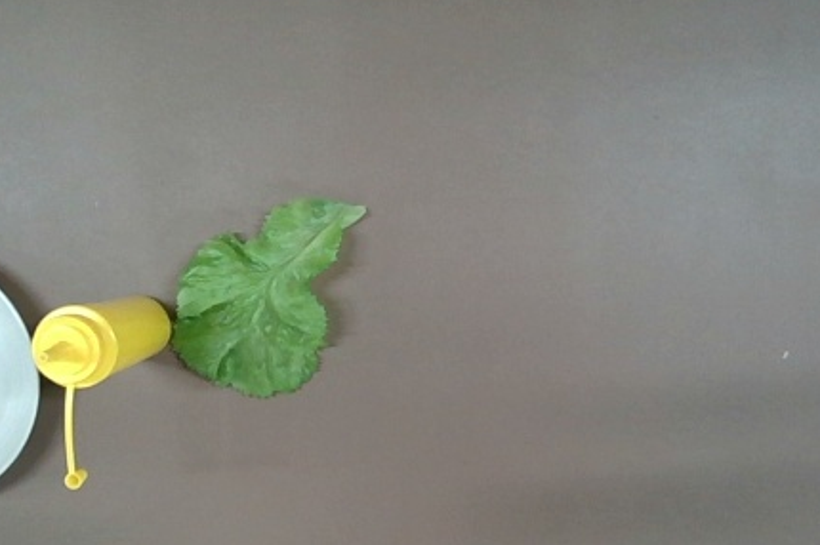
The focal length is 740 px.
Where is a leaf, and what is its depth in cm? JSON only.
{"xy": [250, 319], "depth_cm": 54.2}
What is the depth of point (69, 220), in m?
0.541
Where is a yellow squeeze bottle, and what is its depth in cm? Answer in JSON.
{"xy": [90, 342], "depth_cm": 40.9}
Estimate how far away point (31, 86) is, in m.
0.526
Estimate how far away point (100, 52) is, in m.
0.523
